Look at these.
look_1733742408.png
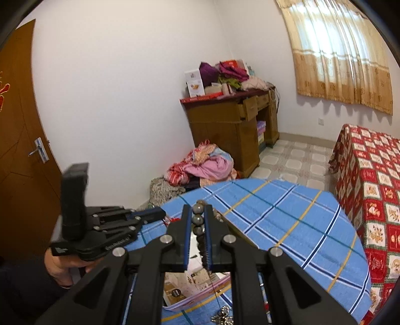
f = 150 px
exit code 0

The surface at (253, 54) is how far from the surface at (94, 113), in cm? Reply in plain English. Estimated: 205.1 cm.
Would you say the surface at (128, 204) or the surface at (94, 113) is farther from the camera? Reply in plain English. It would be the surface at (128, 204).
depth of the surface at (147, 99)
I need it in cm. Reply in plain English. The depth is 113.4 cm.
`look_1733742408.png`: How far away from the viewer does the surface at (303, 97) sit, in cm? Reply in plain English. It's 145.2 cm away.
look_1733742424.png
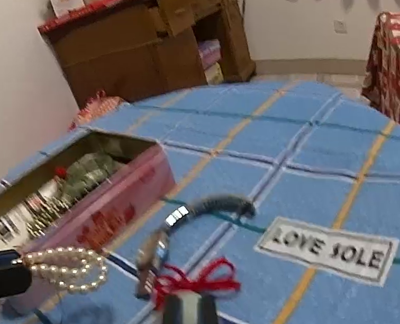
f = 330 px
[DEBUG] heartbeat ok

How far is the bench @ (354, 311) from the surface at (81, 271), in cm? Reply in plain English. It comes to 16.0 cm.
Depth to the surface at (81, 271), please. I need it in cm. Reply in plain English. About 17.4 cm from the camera.
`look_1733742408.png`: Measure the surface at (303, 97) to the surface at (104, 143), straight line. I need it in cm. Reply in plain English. My estimate is 226.3 cm.
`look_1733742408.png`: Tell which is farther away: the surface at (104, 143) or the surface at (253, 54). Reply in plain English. The surface at (253, 54) is more distant.
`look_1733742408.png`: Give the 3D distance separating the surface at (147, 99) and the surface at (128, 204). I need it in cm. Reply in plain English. Somewhere around 90.4 cm.
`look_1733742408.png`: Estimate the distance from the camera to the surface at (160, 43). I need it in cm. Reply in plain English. 102.8 cm.
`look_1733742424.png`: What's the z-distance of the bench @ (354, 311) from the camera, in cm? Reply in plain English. It's about 15.2 cm away.
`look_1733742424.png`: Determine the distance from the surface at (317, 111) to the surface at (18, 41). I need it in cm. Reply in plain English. That's roughly 139.1 cm.
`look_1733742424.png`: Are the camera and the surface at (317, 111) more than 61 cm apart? no
